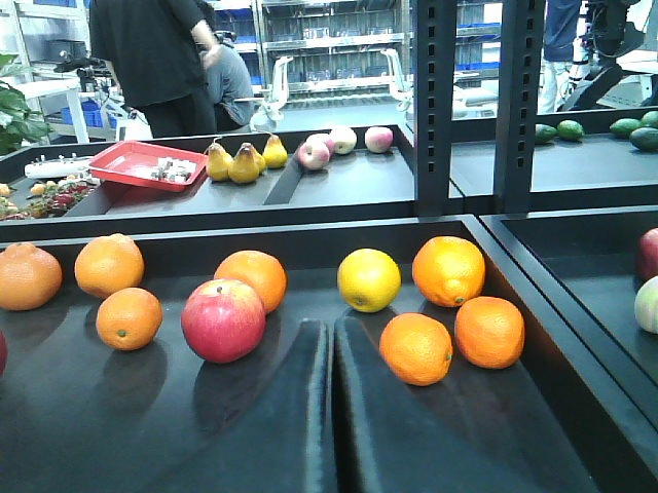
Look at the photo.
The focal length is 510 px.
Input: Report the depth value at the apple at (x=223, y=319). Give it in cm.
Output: That's 55.6 cm.
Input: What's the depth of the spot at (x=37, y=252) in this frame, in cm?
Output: It's 75.6 cm away.
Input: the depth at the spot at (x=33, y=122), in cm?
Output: It's roughly 234.2 cm from the lens.
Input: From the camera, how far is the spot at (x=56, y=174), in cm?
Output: Close to 138.9 cm.
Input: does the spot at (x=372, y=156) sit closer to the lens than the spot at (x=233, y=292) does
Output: No
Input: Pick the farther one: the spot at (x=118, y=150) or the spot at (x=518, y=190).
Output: The spot at (x=118, y=150) is further.
